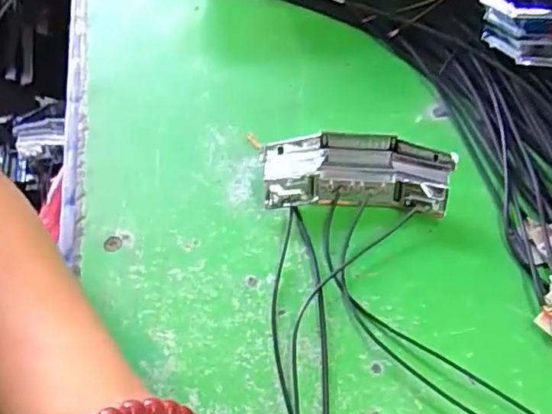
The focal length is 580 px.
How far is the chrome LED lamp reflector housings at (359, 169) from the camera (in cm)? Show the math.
Edge pixels: (261, 159), (454, 169)
Real size ≈ 10.4 cm
Size in the image = √((454 − 261)² + (169 − 159)²) = 193 px
Distance = focal length × real size ÷ size in the image = 580 × 10.4 ÷ 193 = 31.3 cm
